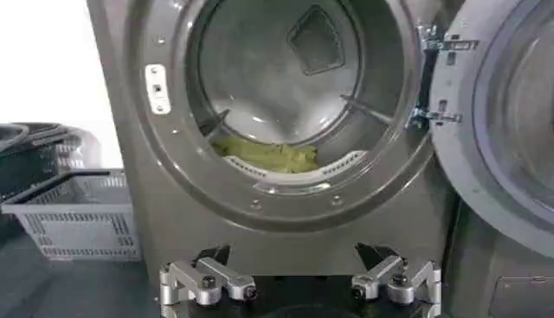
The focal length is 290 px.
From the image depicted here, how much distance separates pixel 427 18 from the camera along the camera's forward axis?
0.302m

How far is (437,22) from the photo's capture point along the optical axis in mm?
302

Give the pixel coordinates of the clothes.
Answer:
(268, 155)
